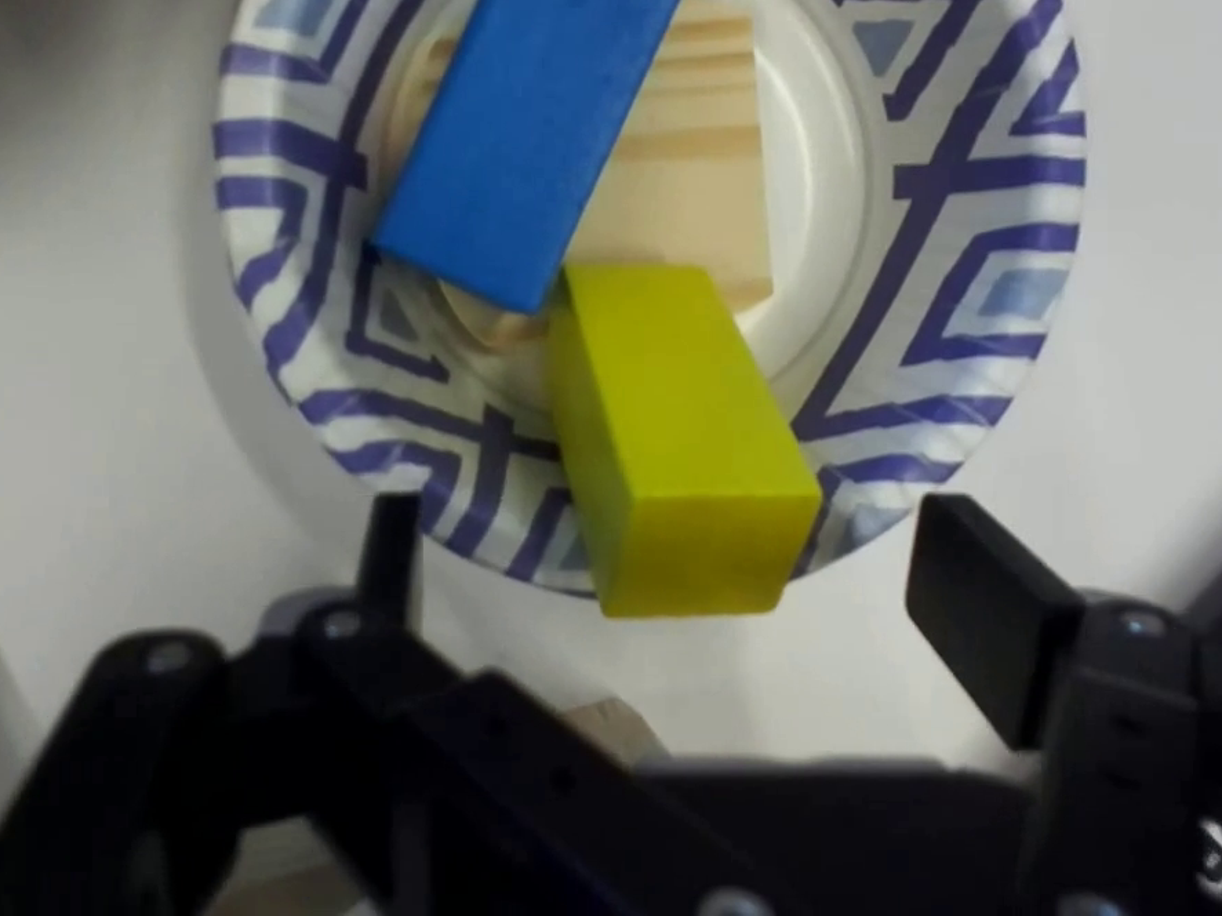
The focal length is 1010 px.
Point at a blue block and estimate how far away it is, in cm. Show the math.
Location: (574, 10)
Edge pixels: (446, 72), (612, 147)
Span in the image = √((612 − 446)² + (147 − 72)²) = 182 px
Physical span ≈ 2.9 cm
Distance from the camera = focal length × physical span / span in the image = 1010 × 2.9 / 182 = 16.1 cm
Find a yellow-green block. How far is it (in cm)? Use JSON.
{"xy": [697, 497], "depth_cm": 14.1}
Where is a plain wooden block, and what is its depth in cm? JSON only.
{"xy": [679, 200], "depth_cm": 19.4}
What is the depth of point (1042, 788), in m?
0.083
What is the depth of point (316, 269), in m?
0.167
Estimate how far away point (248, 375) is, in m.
0.199
